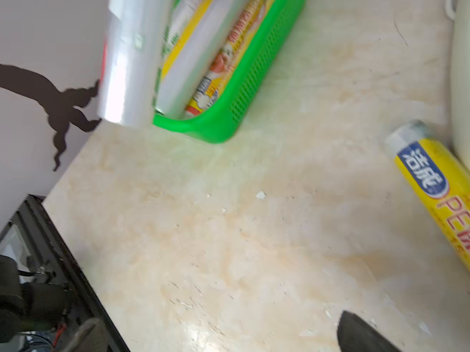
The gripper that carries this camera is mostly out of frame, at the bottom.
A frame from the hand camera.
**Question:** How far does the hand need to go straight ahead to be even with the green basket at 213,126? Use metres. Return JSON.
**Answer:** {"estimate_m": 0.262}

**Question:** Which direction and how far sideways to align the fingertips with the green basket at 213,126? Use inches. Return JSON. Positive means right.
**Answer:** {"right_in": -0.5}

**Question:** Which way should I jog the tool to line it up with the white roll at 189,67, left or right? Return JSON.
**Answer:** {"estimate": "left"}

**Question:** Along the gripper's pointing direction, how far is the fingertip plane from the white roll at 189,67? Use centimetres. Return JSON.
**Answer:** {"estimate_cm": 33.2}

